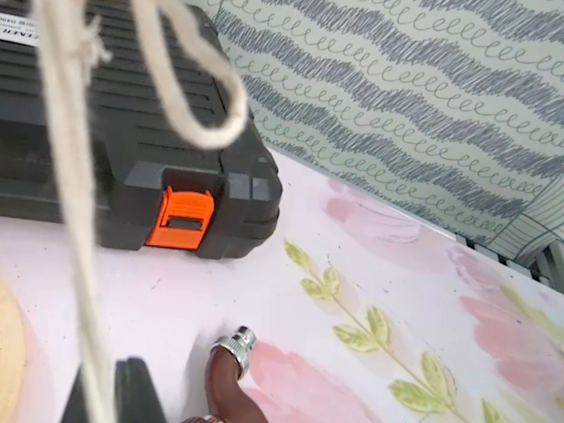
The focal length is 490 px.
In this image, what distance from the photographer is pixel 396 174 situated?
0.619 m

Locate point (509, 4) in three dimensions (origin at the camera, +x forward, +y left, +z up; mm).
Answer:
(496, -191, 174)

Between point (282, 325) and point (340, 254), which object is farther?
point (340, 254)

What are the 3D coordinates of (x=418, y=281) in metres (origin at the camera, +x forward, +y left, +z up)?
(0.491, -0.104, -0.049)

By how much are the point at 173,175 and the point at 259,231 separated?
7.7cm

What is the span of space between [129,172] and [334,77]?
1.025ft

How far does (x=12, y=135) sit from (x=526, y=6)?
17.64 inches

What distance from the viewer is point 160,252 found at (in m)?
0.375

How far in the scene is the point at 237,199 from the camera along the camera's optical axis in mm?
346

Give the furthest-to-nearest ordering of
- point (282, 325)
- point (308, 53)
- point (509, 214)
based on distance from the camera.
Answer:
point (509, 214), point (308, 53), point (282, 325)

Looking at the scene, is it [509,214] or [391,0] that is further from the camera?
[509,214]

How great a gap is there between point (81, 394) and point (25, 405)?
0.222 metres

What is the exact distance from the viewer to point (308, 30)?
530 mm

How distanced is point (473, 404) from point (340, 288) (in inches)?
4.03

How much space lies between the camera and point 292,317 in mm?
398

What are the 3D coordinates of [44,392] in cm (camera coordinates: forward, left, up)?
(27.3, 13.2, -9.8)

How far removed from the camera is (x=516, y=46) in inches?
20.39

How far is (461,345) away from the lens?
461mm

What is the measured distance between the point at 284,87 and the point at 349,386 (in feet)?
0.999

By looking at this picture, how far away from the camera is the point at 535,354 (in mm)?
493

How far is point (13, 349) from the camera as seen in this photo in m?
0.277

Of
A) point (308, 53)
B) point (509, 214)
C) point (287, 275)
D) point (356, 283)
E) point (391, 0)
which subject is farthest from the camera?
point (509, 214)
